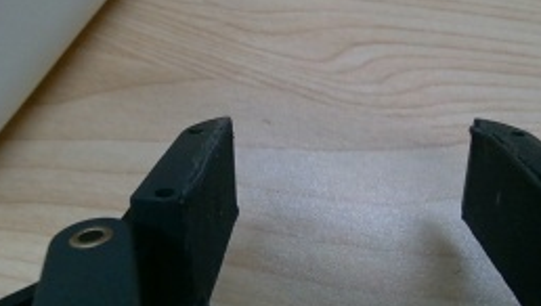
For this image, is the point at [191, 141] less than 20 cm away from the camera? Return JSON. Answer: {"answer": true}
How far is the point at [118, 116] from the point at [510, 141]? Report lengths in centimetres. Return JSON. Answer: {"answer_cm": 10.5}
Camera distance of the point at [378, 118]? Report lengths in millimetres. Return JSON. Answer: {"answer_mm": 130}
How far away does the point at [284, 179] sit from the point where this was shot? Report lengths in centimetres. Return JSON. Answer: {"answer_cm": 12.3}
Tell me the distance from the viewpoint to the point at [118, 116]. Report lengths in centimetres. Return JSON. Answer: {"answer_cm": 13.7}
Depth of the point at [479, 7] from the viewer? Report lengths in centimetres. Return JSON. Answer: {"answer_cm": 14.7}
